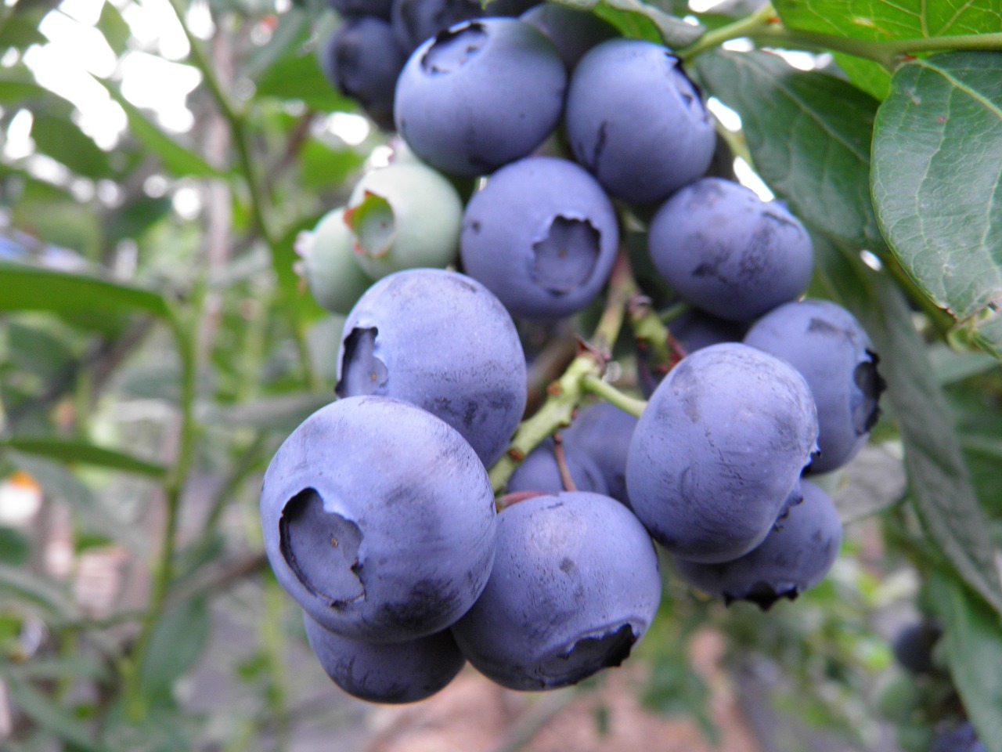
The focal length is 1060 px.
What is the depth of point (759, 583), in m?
0.09
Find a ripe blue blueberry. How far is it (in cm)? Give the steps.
Location: (379, 520)
Opposite edges: (318, 410), (439, 630)
Span in the image = sqrt((439 - 318)^2 + (630 - 410)^2) = 251 px
True span ≈ 1.7 cm
Distance from the camera = focal length * true span / span in the image = 1060 * 1.7 / 251 = 7.2 cm
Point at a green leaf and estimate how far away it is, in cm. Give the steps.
Location: (802, 139)
Opposite edges: (730, 52), (883, 243)
Span in the image = sqrt((883 - 730)^2 + (243 - 52)^2) = 245 px
True span ≈ 2.2 cm
Distance from the camera = focal length * true span / span in the image = 1060 * 2.2 / 245 = 9.5 cm
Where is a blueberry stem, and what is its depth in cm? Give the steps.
Location: (575, 376)
Opposite edges: (497, 493), (636, 280)
Span in the image = sqrt((636 - 497)^2 + (493 - 280)^2) = 254 px
True span ≈ 2.0 cm
Distance from the camera = focal length * true span / span in the image = 1060 * 2.0 / 254 = 8.3 cm
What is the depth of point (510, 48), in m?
0.09
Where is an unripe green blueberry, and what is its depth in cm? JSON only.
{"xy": [404, 218], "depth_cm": 9.1}
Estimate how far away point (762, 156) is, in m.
0.09
